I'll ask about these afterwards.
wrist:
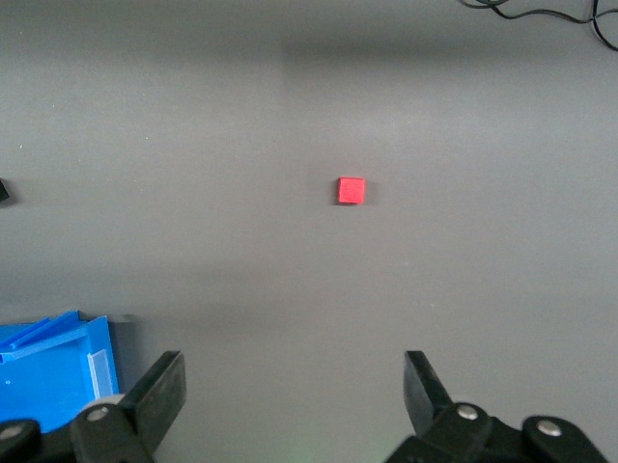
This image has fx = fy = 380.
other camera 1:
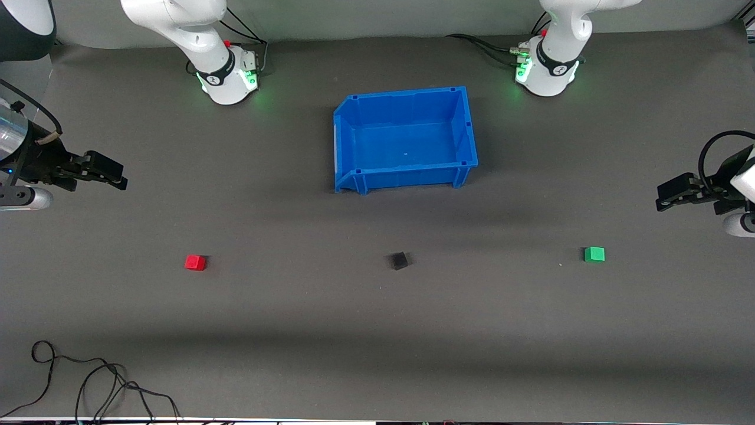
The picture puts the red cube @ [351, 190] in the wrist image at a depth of 22.3in.
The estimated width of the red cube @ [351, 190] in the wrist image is 1.6in.
